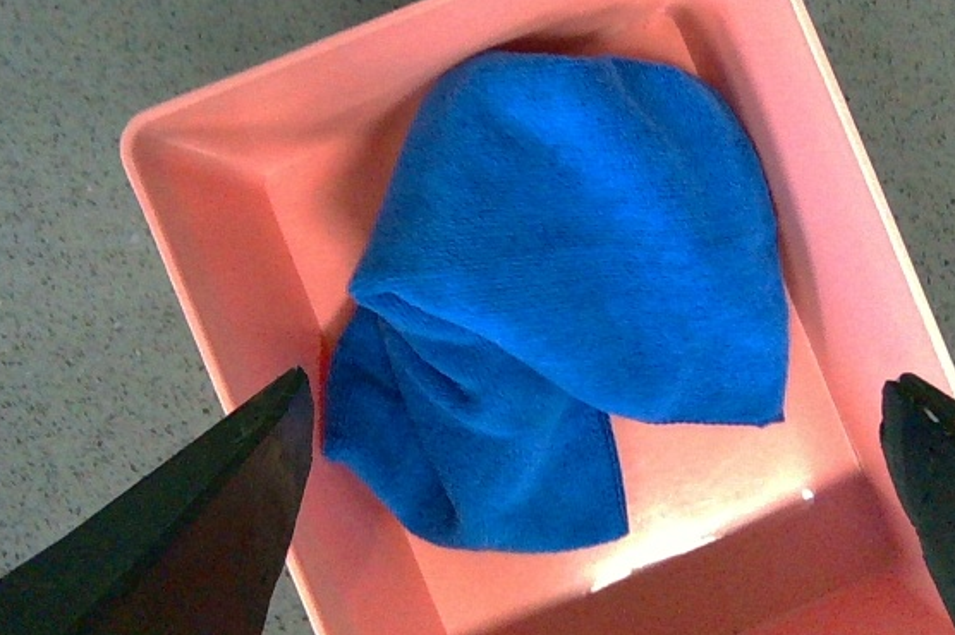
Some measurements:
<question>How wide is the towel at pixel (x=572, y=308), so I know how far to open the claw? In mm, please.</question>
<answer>About 186 millimeters across.</answer>
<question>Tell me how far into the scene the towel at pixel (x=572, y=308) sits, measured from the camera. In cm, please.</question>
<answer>Somewhere near 27.7 centimeters.</answer>
